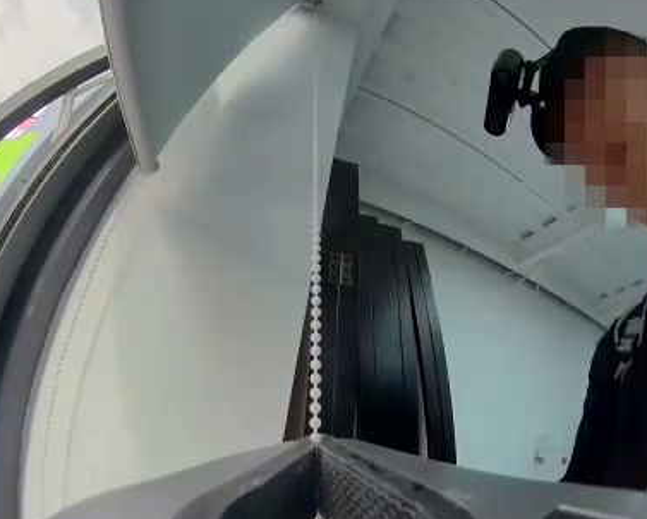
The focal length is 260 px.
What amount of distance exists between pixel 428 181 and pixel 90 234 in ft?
5.979

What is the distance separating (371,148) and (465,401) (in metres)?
1.724

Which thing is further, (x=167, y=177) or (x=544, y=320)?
(x=544, y=320)

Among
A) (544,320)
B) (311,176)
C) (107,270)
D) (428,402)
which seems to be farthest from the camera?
(544,320)

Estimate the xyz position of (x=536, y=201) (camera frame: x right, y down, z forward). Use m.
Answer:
(1.534, -0.488, 1.644)

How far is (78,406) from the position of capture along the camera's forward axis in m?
0.143

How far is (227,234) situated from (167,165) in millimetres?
129

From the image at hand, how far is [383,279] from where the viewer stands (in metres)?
0.523

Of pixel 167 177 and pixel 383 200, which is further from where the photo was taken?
pixel 383 200

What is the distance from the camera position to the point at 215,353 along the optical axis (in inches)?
8.20

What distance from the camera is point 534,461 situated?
1402mm

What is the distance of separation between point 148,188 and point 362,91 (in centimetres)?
138.6

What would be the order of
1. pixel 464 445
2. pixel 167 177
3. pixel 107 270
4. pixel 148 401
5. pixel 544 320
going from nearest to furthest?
pixel 148 401 < pixel 107 270 < pixel 167 177 < pixel 464 445 < pixel 544 320

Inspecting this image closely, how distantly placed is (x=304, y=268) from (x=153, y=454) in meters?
0.230

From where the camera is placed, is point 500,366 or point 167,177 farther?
point 500,366

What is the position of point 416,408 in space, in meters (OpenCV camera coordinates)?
(0.176, 0.266, 0.411)

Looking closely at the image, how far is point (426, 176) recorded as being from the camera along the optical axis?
1.676 m

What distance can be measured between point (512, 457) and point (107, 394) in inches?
95.55

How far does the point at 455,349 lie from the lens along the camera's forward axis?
1586mm

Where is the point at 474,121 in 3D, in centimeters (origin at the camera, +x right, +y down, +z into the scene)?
(83.3, -80.3, 133.0)

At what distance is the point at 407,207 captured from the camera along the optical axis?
1814mm

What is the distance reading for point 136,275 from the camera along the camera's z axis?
217 mm

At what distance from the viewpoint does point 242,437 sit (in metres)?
0.179
